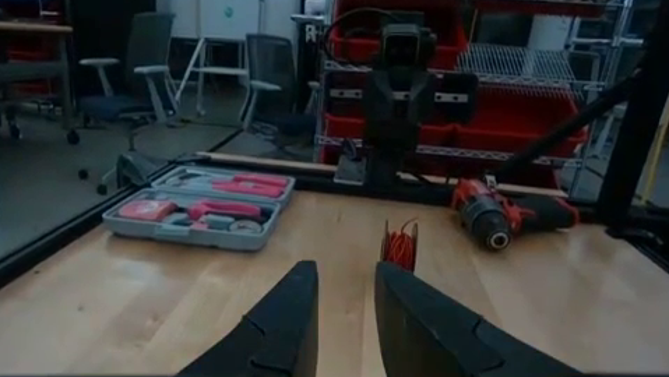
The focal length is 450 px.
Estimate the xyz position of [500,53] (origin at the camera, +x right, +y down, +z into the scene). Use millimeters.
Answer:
(792, -645, 2243)

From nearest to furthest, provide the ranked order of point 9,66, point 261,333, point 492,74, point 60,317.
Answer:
point 261,333 < point 60,317 < point 492,74 < point 9,66

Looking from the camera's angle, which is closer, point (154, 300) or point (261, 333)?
point (261, 333)

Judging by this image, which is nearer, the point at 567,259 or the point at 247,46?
the point at 567,259

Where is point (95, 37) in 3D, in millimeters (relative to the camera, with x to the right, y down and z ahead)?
(-2251, -1426, 4138)

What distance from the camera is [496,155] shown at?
2067 millimetres

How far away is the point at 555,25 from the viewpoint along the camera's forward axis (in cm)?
240.8

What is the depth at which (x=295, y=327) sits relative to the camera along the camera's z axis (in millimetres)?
70

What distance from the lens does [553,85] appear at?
210.6 cm

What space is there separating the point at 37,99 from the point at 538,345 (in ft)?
13.850

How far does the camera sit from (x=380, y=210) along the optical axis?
28.30 inches

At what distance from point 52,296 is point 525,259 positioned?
21.26 inches

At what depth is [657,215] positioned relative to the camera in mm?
748

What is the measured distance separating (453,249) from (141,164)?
487mm

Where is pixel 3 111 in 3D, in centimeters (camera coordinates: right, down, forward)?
(-284.3, -66.7, 369.1)

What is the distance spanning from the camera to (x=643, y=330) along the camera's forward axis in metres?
0.454

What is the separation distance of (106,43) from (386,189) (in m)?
4.309

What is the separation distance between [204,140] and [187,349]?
386.6 centimetres

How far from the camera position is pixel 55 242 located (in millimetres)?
480

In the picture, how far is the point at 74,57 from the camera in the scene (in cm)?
374.4

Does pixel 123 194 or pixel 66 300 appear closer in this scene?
pixel 66 300

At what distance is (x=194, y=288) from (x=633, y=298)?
477mm

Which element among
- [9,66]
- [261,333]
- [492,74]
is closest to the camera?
[261,333]
